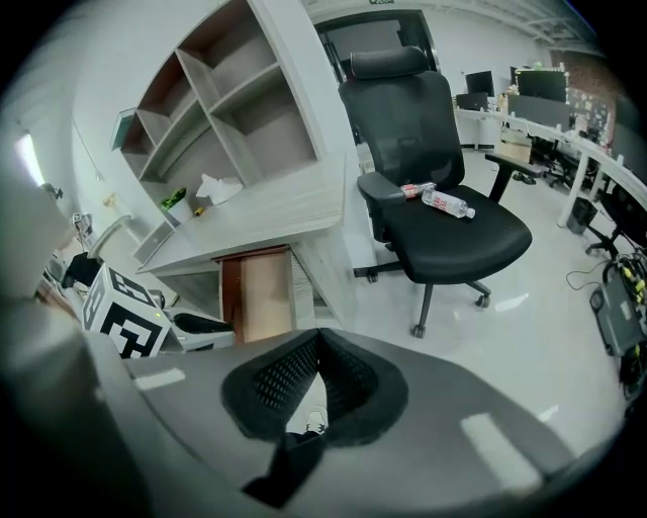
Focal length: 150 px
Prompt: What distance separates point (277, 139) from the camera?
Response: 0.438 m

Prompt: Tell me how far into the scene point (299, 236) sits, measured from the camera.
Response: 0.153 m

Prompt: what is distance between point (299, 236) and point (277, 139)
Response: 0.485 m

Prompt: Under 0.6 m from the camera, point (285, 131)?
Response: yes

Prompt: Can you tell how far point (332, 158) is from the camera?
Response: 0.360 m

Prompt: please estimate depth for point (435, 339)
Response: 0.541 m

